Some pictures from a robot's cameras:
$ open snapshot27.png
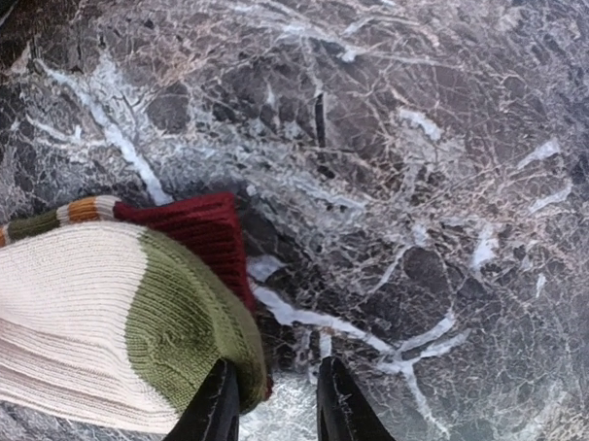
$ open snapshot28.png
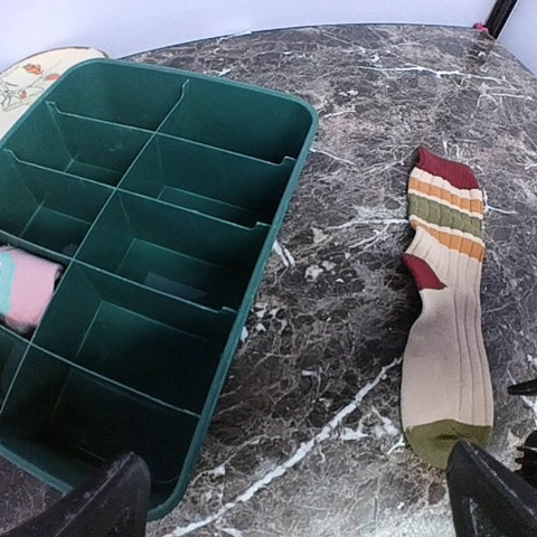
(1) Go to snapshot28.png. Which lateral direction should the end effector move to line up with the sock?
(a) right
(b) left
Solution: a
